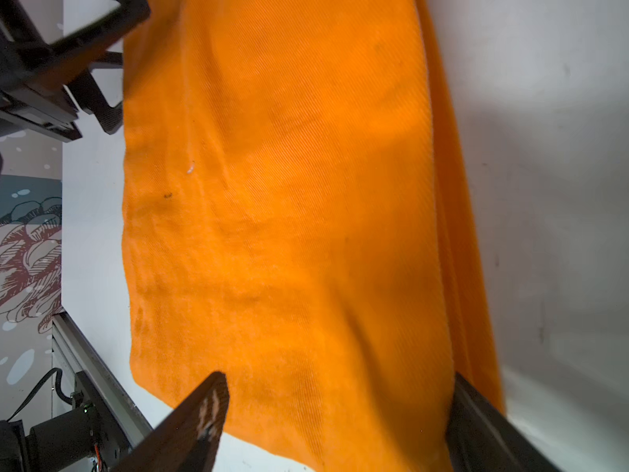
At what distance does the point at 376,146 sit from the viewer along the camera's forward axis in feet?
0.333

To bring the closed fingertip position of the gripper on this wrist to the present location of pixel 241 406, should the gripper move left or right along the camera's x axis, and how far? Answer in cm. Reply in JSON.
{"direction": "left", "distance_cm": 4.7}

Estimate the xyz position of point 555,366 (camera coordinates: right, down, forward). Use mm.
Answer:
(90, 45, 93)

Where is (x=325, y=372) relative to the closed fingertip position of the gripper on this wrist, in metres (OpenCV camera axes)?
(-0.001, 0.007, 0.024)

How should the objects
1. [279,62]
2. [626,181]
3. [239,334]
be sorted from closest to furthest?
1. [626,181]
2. [279,62]
3. [239,334]

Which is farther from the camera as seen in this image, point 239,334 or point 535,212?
point 239,334

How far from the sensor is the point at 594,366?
87 millimetres

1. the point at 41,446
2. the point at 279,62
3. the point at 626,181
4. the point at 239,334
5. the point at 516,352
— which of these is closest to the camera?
the point at 626,181

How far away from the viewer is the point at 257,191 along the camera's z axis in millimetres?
139

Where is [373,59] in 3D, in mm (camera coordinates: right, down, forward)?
(23, -64, 101)

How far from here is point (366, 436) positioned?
101 millimetres

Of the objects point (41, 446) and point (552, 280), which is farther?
point (41, 446)

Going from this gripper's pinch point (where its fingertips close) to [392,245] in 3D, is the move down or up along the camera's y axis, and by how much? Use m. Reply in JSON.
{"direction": "up", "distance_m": 0.047}

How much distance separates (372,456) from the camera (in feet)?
0.325

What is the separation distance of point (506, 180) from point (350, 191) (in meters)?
0.061

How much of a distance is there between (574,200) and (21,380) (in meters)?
0.875

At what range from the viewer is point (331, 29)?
111mm

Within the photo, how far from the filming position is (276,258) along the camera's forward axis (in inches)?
5.30

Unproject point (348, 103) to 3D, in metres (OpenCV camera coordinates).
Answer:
(0.014, -0.051, 0.108)

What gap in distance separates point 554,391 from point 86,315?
0.573 meters

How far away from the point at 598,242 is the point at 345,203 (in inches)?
3.54

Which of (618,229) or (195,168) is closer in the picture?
(618,229)

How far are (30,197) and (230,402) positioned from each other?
64.0 cm

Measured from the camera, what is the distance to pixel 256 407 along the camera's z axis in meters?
0.146

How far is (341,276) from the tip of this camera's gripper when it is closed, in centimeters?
3.8

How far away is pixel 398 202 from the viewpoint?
0.318 ft

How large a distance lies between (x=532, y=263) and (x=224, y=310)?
153mm
